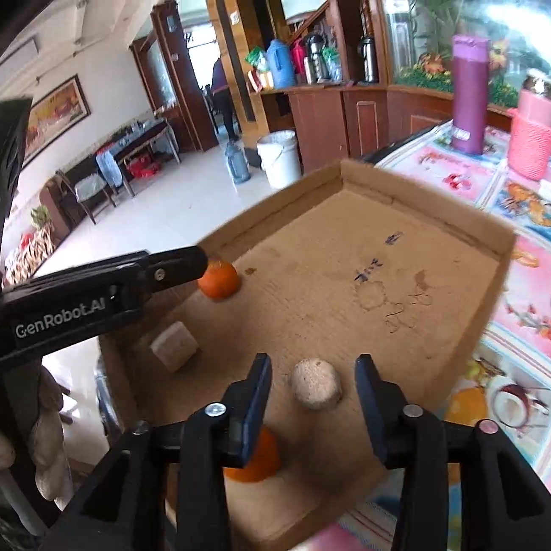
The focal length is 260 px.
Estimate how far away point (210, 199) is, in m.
1.95
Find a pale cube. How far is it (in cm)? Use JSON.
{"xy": [174, 346], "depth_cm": 15.7}
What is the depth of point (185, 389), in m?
0.16
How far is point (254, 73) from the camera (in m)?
1.32
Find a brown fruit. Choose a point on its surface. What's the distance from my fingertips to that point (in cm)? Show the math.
Where the fingertips would meet: pixel (313, 364), depth ≈ 12.9 cm
Brown fruit: pixel (316, 382), depth ≈ 13.0 cm
Ahead = object depth − fingertip depth = 13.0 − 12.9 = 0.1 cm
Right of the fingertips ≈ 0.1 cm
Down from the fingertips ≈ 1.1 cm
Distance = √(ahead² + right² + down²) = √(0.1² + 0.1² + 1.1²) = 1.1 cm
